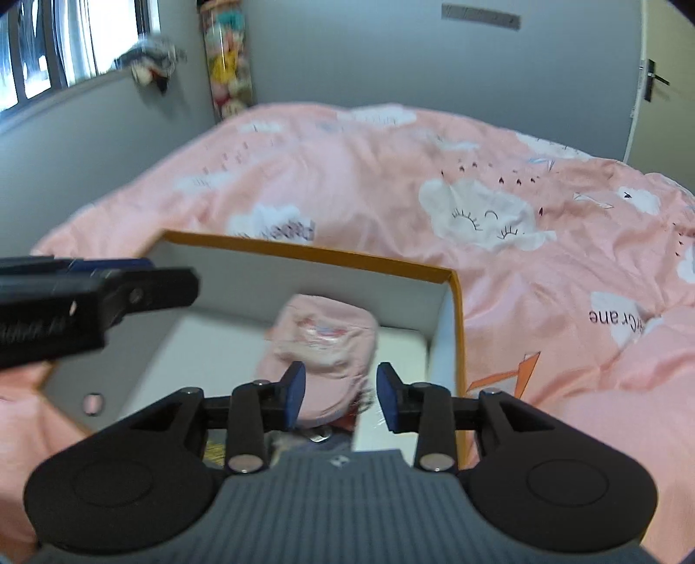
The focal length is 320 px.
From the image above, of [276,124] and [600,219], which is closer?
[600,219]

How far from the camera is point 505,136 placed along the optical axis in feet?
2.538

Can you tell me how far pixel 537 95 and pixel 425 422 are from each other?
1900mm

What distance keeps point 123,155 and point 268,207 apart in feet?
4.610

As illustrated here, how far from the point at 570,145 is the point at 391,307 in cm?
180.8

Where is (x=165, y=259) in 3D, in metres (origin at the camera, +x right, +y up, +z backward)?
(-0.188, 0.035, -0.311)

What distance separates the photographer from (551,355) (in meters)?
0.271

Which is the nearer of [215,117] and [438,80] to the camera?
[438,80]

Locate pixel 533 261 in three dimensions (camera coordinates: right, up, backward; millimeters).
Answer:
(258, 41, -384)

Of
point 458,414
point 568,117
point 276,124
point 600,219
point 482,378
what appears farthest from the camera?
point 568,117

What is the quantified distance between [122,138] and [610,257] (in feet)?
6.216

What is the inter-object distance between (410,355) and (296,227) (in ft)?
0.737

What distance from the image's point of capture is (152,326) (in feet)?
1.002

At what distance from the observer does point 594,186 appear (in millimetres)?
584

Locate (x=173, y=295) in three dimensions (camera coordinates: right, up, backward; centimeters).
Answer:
(-7.5, -0.1, -13.1)

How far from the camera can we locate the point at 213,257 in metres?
0.308

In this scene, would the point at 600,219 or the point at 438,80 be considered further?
the point at 438,80

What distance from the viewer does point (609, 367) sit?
0.822 feet

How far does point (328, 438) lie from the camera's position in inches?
9.65

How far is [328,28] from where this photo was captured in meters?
1.391

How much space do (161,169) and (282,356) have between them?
28.34 inches

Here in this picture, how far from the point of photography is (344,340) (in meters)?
0.274

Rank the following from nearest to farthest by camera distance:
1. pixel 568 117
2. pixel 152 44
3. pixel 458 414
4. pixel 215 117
pixel 458 414
pixel 152 44
pixel 568 117
pixel 215 117
